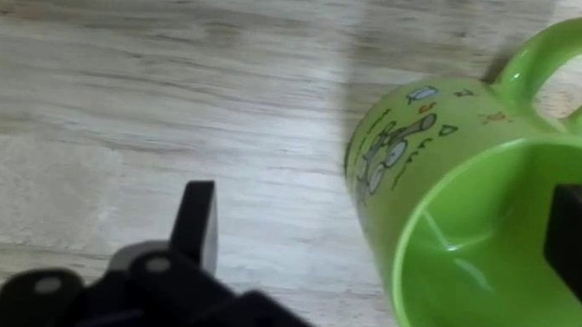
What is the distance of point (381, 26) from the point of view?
0.844ft

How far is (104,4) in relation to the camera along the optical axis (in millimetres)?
248

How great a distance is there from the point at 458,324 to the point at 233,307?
14.9cm

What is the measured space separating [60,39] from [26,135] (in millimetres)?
45

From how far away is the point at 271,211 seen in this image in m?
0.282

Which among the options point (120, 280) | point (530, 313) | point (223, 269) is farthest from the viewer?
point (223, 269)

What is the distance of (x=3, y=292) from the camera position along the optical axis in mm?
107

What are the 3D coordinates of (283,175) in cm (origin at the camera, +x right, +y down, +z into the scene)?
(-0.3, 0.5, 27.6)

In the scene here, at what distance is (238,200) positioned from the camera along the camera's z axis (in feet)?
0.915

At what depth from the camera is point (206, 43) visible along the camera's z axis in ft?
0.837

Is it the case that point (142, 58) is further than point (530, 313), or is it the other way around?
point (142, 58)

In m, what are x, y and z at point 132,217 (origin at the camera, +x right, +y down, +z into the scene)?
(-0.072, 0.024, 0.278)

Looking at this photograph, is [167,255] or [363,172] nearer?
[167,255]

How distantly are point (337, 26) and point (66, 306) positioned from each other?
0.598 feet

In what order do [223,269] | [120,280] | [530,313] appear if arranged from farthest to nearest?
[223,269]
[530,313]
[120,280]

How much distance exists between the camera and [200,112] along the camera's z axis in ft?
0.868

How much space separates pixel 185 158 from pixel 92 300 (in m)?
0.161

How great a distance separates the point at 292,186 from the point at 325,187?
1.5 cm

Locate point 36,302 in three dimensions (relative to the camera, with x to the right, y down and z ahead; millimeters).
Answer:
(-42, 23, 103)

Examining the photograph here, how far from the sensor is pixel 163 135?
0.267 meters

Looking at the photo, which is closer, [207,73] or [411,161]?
[411,161]

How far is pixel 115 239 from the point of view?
281 millimetres

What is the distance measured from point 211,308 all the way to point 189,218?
0.135 ft
